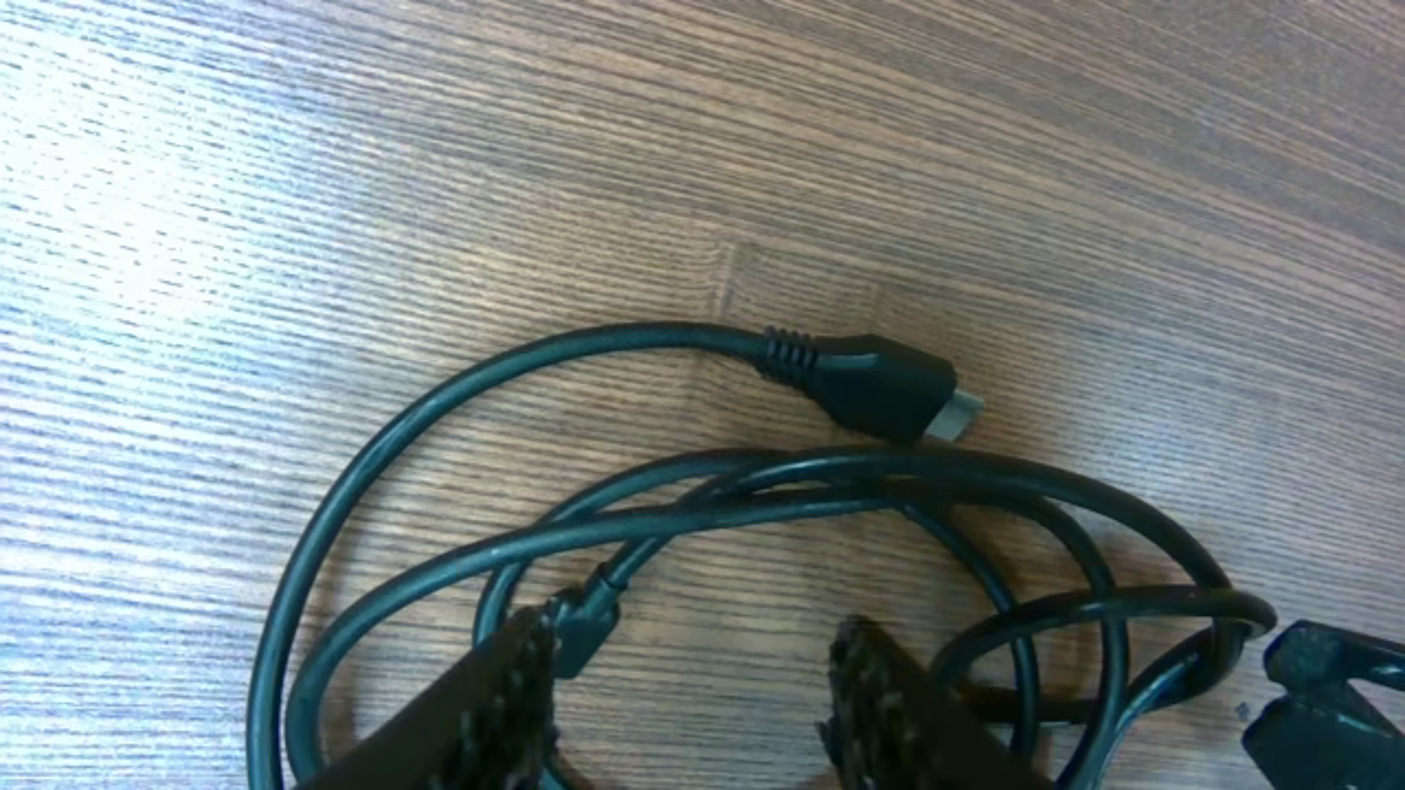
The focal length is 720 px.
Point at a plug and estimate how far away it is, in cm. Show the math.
Position in the image: (881, 385)
Opposite edges: (855, 428), (884, 338)
Apparent size = √((884 - 855)² + (428 - 338)²) = 95 px
Real size ≈ 2.1 cm
Depth = focal length × real size / apparent size = 720 × 2.1 / 95 = 15.9 cm
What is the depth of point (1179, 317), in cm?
19.2
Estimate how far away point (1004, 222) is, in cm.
17.6
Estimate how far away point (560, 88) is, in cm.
14.7
